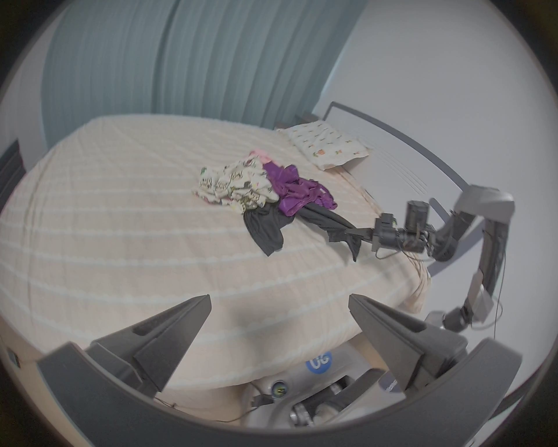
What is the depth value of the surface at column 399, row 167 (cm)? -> around 68.7 cm
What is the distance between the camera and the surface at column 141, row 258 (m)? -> around 0.242 m
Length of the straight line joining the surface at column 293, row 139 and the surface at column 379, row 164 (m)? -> around 0.653 m
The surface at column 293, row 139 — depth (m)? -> around 1.075 m
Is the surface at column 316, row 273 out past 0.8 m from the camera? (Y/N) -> N
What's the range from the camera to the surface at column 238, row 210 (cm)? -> around 42.3 cm
